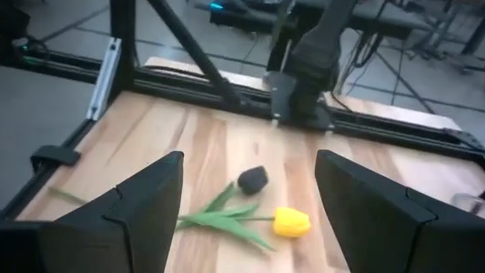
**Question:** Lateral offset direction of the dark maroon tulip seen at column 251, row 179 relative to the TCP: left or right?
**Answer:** Right.

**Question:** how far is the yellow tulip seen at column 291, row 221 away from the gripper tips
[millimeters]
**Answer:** 282 millimeters.

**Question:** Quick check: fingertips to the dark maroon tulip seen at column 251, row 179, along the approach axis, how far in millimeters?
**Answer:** 252 millimeters.

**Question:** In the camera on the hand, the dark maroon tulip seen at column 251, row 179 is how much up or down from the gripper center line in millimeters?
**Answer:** Down 177 millimeters.

